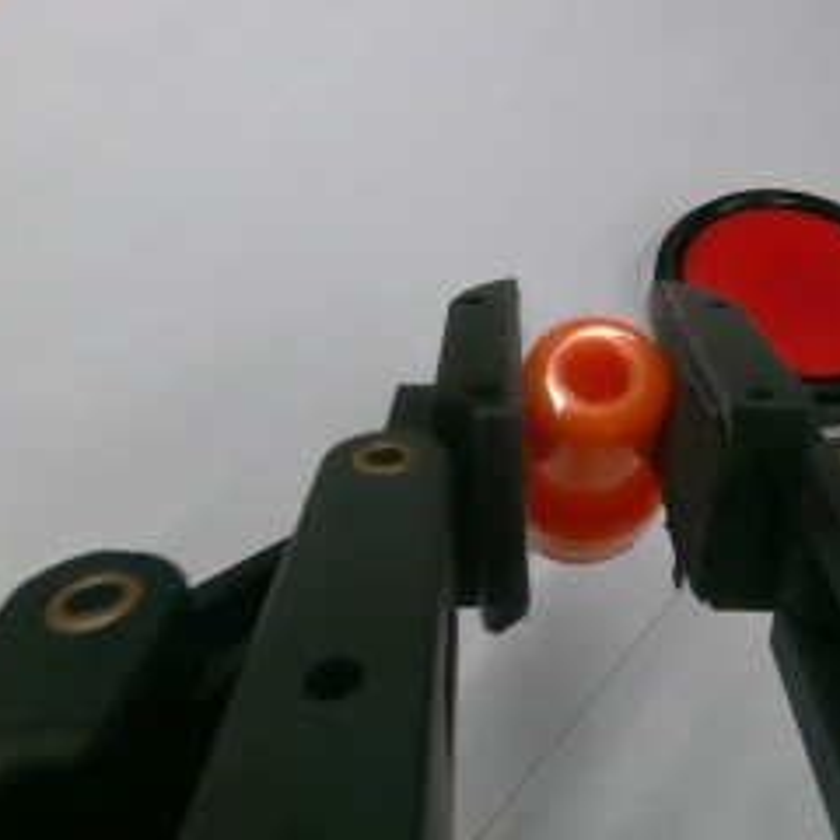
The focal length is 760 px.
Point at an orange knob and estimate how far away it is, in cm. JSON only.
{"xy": [593, 365], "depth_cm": 10.5}
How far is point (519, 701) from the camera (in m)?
0.143
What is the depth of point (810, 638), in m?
0.080
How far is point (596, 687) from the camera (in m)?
0.145
